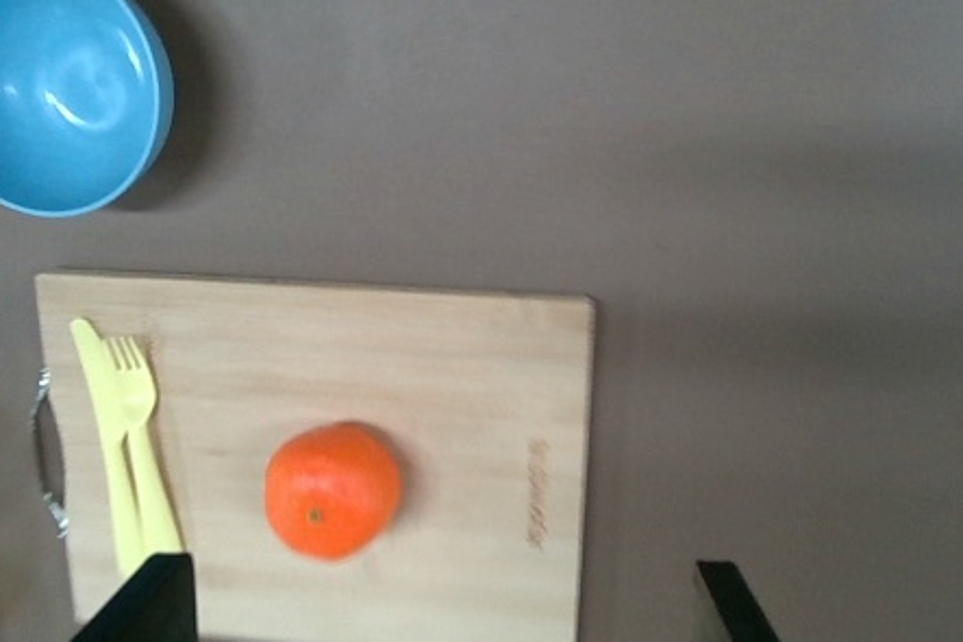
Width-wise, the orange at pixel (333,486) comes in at 74 mm.
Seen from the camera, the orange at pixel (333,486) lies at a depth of 451 mm.
